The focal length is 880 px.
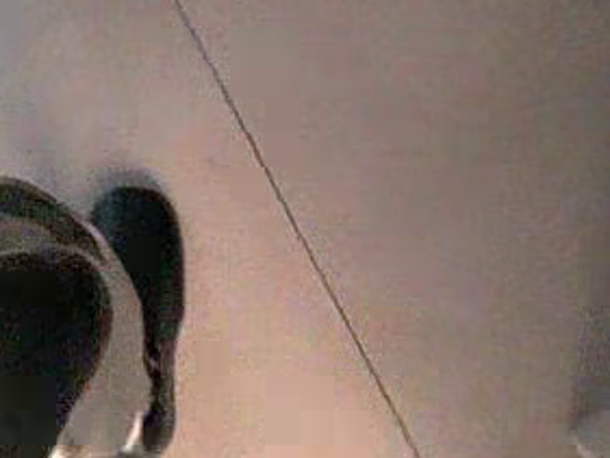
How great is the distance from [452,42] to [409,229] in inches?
5.40

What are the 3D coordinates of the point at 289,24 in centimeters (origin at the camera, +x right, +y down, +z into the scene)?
(-1.1, -14.5, 61.6)

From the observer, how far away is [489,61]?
24.59 inches

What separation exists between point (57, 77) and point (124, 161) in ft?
0.250

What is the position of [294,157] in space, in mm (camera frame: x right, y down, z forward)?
(-8, -51, 624)

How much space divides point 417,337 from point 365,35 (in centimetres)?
22.0

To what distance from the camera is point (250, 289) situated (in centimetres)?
63.1

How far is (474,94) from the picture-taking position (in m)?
0.625

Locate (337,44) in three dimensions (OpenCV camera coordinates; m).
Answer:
(0.023, -0.131, 0.619)

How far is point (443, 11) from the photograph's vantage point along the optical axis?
2.036ft

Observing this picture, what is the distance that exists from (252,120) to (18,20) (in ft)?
0.589

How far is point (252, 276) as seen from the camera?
24.81 inches

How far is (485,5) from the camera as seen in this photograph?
62.2cm

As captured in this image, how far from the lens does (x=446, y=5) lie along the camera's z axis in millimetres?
621

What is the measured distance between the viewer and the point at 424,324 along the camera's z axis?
2.089 ft

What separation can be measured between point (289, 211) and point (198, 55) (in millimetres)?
128

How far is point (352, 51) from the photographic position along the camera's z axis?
62.0 cm

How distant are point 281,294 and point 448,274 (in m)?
0.121
